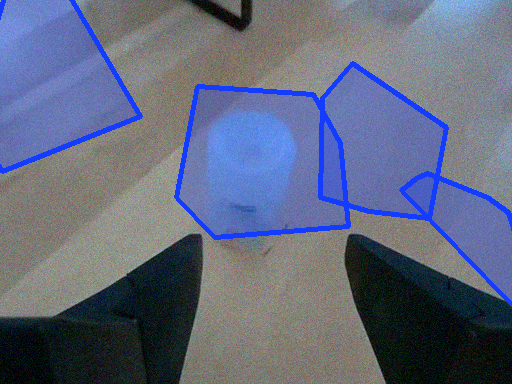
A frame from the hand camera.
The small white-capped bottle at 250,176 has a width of 3.2 centimeters.
